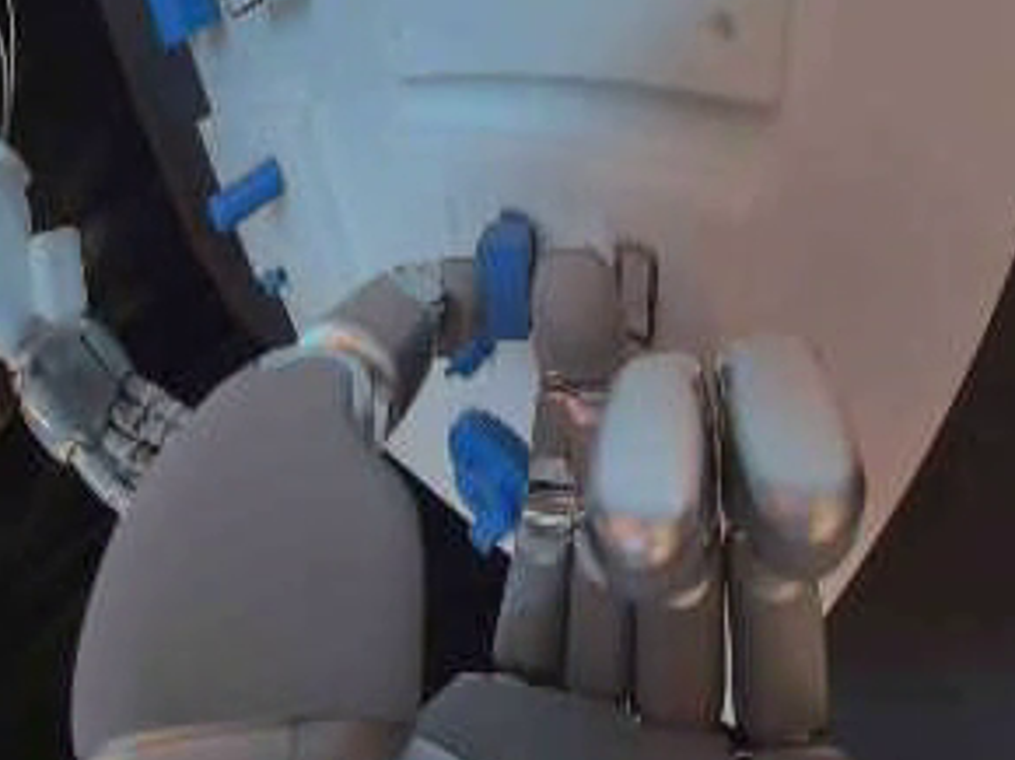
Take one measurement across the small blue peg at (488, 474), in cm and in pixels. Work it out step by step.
Real size ≈ 6.5 cm
Endpoints: (488, 411), (488, 551)
Size in pixels = 551 − 411 = 140 px
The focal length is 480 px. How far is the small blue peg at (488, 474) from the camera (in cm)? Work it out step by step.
Distance from the camera = focal length × real size ÷ size in pixels = 480 × 6.5 ÷ 140 = 22.3 cm
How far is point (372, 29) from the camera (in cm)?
13.0
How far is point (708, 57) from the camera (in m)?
0.072
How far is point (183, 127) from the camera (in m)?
0.352
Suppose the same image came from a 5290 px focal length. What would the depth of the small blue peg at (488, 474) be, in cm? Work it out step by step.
Distance from the camera = focal length × real size ÷ size in pixels = 5290 × 6.5 ÷ 140 = 245.6 cm
